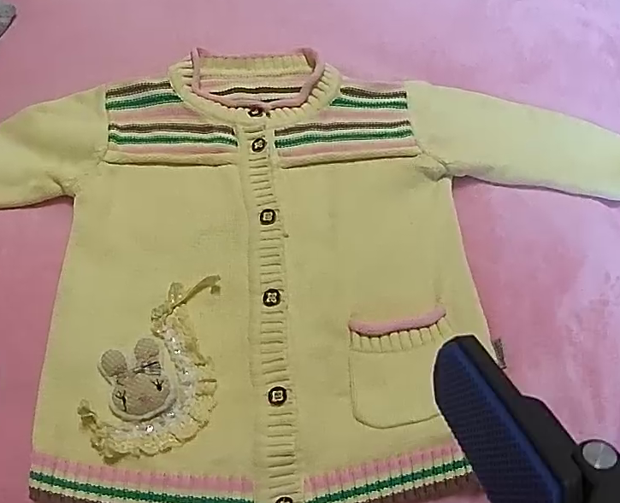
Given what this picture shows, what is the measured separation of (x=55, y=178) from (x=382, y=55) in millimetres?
349

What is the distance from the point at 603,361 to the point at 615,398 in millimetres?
32

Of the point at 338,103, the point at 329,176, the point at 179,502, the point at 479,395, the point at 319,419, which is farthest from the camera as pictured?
the point at 338,103

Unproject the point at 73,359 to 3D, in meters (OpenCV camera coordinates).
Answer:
(-0.156, 0.077, 0.325)

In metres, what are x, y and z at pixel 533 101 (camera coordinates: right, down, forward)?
(0.241, -0.148, 0.504)

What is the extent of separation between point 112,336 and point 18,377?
7.6 cm

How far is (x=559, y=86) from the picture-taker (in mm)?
521

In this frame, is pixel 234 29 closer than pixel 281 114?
No

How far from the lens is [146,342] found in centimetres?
33.7

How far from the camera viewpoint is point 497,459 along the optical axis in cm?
9.0

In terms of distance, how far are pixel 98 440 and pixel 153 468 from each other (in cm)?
4.0

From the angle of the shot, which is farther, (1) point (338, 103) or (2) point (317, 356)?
(1) point (338, 103)

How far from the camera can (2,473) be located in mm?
284

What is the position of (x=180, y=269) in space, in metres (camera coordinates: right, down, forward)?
(-0.094, 0.014, 0.376)

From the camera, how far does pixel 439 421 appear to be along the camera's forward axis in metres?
0.331

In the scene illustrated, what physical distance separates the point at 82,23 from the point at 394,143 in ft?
1.296

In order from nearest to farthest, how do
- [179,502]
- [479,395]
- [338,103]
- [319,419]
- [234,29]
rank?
[479,395]
[179,502]
[319,419]
[338,103]
[234,29]

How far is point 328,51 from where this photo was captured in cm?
52.1

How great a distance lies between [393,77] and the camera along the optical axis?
508 mm

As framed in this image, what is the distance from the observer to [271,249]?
0.386 meters

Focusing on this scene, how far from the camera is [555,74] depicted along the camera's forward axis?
0.530 m

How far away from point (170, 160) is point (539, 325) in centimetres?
32.4
